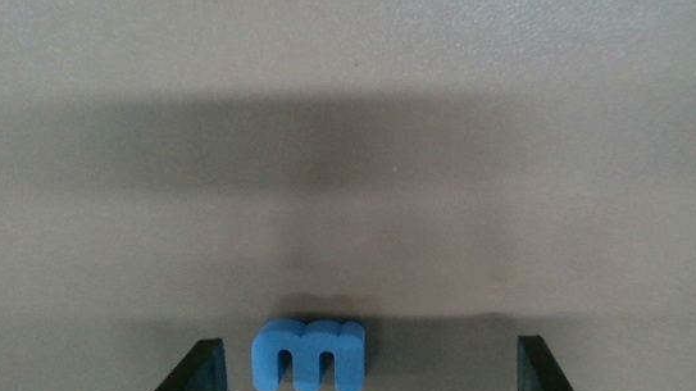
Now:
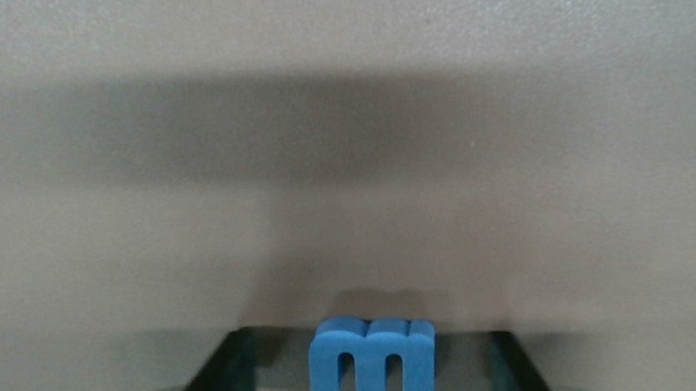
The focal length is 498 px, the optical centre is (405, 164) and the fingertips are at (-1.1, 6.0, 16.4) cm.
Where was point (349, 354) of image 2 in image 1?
[287, 351]
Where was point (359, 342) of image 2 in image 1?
[296, 341]
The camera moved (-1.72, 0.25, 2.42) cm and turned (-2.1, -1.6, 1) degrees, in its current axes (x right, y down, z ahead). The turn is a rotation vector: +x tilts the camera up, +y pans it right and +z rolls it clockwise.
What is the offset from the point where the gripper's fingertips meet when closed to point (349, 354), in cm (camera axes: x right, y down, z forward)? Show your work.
Same point in image 1: (287, 351)
Lens distortion: small
Corrected for the turn = (287, 351) rotated by (2.1, 1.6, -1) degrees = (306, 331)
Parallax in x = 306 - 349 = -43 px
Pixels from centre = 306 - 405 = -99 px
Depth = (focal length * move right - pixels from centre * move ahead) / parallax = (498 * (-1.72) - (-99) * 2.42) / (-43) = (-856.56 - (-239.58)) / (-43) = -616.98 / (-43) = 14.3 cm
Right of the camera = (x - centre x) * depth / focal length = (349 - 405) * 14.3 / 498 = -1.6 cm
Down from the camera = (y - centre y) * depth / focal length = (354 - 164) * 14.3 / 498 = 5.5 cm
Offset = (right, down, depth) - fingertips = (-1.6, 5.5, 14.3) - (-1.1, 6.0, 16.4) = (-0.5, -0.5, -2.1) cm
Would closing now pinch that exact spot? yes
